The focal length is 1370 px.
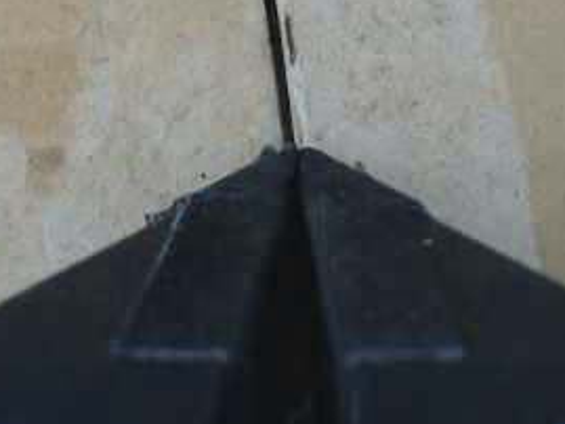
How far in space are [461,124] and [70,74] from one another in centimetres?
4.9

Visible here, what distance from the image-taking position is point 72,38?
0.571ft

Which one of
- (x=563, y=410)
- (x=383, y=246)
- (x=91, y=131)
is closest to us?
(x=563, y=410)

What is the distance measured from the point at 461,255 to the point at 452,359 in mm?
24

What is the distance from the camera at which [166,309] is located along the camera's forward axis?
0.108 metres

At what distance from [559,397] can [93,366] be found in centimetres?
3.3

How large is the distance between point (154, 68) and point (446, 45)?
0.037 metres

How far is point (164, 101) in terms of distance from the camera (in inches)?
6.67

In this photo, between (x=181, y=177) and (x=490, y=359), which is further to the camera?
(x=181, y=177)

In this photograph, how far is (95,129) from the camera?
0.550ft

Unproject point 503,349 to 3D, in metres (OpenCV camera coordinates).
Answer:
(0.016, 0.010, 0.098)

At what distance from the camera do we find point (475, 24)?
174 millimetres

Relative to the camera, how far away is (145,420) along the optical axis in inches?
3.58

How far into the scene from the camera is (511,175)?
0.164 m

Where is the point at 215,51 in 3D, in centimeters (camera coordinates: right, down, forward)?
(-0.9, -2.0, 17.3)

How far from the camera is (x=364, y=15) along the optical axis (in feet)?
0.572

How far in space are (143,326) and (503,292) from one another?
0.094 ft

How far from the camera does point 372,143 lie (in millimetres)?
165

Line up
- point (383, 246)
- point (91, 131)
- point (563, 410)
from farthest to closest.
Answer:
point (91, 131)
point (383, 246)
point (563, 410)

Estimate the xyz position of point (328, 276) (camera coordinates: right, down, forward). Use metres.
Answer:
(0.004, 0.005, 0.118)

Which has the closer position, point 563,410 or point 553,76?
point 563,410

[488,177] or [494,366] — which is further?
[488,177]

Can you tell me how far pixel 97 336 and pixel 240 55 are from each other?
7.6 cm
